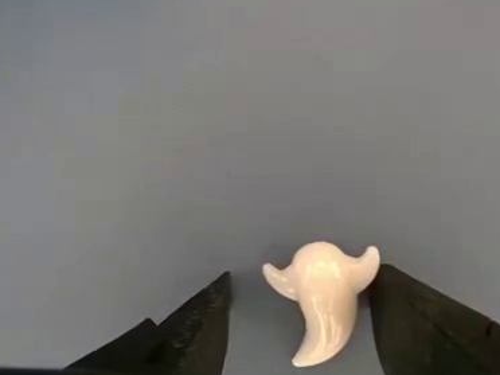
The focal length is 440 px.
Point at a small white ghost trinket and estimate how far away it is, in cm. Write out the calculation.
Location: (325, 277)
Opposite edges: (314, 242), (346, 340)
Apparent span = sqrt((346 - 314)**2 + (340 - 242)**2) = 103 px
Physical span ~ 2.4 cm
Depth = focal length * physical span / apparent span = 440 * 2.4 / 103 = 10.3 cm
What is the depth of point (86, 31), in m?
0.101
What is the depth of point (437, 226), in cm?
10.7
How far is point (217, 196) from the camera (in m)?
0.105
